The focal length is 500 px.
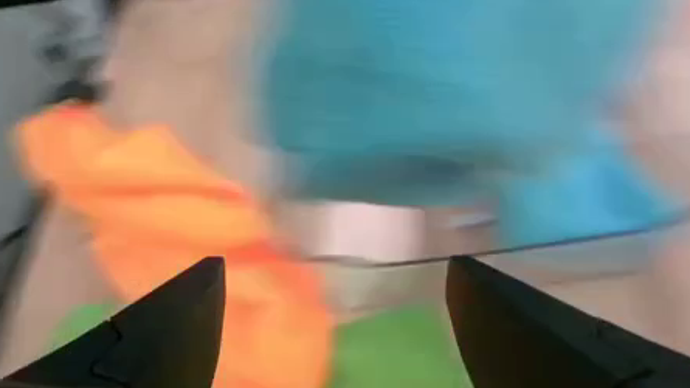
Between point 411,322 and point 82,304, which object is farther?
point 82,304

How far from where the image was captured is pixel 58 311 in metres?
0.365

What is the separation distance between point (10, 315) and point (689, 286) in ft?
1.568

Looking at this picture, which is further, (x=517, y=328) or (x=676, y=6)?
(x=676, y=6)

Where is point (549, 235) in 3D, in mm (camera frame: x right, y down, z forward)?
(115, 23, 296)

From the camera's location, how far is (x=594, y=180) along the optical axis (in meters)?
0.320

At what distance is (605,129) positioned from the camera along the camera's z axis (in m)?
0.396

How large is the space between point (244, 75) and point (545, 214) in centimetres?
29.9

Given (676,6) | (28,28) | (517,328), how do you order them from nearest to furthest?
(517,328), (676,6), (28,28)

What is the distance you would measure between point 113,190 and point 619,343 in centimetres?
36.8

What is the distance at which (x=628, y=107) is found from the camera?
1.327 ft

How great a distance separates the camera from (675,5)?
45.4cm

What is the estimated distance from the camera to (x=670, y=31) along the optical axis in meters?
0.439

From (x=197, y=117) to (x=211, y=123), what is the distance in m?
0.017

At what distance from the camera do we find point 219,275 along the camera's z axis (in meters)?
0.094

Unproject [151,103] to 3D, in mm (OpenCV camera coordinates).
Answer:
(-188, -88, 468)

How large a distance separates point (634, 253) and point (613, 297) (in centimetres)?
3.5

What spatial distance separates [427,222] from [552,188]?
0.294 ft

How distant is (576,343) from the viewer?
0.071 metres

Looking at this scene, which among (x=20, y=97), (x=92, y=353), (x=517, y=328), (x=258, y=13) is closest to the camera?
(x=92, y=353)

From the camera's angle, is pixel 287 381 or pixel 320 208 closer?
pixel 287 381

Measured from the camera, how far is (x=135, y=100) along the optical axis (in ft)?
1.552

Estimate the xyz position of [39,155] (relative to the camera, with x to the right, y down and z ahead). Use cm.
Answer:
(-25.0, -3.1, 38.6)
